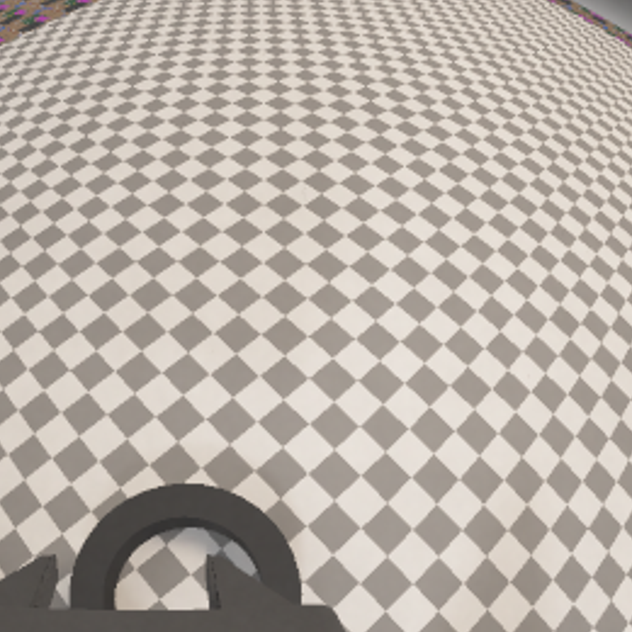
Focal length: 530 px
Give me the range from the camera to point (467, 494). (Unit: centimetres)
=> About 27.6 cm
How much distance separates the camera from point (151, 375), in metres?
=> About 0.295 m
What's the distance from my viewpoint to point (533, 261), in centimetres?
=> About 38.6 cm
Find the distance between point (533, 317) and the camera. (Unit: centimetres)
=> About 35.4 cm
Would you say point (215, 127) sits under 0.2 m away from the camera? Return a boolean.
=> False
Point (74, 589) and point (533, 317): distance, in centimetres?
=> About 33.1 cm
